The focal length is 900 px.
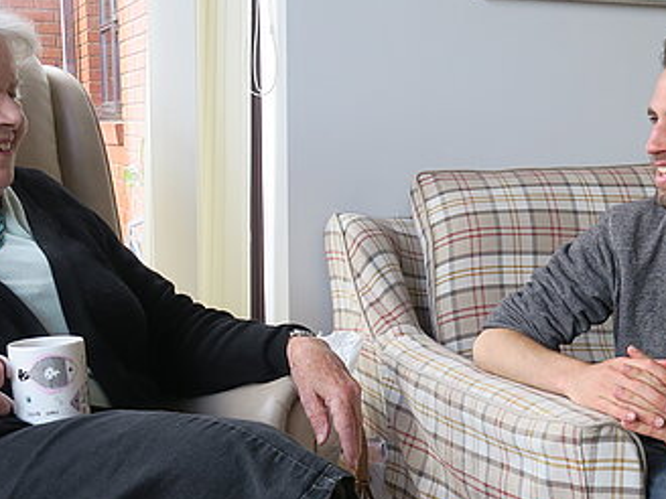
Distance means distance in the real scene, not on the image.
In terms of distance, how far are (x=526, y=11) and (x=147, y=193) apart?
100cm

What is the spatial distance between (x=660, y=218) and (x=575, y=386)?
360mm

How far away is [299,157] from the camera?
6.32 feet

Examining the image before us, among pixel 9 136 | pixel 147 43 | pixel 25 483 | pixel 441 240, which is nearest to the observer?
pixel 25 483

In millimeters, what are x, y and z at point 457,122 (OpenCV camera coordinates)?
(288, -293, 2065)

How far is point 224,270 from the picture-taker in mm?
2168

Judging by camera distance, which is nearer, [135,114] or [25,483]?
[25,483]

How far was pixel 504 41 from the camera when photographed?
6.80ft

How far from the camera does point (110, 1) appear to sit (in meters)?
2.23

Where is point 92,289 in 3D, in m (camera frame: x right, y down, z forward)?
(-0.35, 0.06, 1.30)

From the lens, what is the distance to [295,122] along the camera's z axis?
1.91 meters

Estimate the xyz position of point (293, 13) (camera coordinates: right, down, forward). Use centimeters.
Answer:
(-8, -50, 187)

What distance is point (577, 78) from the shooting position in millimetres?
2169

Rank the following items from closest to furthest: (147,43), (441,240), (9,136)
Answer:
1. (9,136)
2. (441,240)
3. (147,43)

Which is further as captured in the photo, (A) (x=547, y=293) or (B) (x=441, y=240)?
(B) (x=441, y=240)

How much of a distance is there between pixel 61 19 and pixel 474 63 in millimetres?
1030

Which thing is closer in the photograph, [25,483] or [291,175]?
[25,483]

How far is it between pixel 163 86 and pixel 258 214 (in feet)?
1.24

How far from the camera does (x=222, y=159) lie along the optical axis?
7.06 feet

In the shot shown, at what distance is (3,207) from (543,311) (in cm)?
85

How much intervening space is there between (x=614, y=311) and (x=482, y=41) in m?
0.83

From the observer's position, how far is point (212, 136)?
215cm

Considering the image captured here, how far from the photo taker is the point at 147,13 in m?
2.05
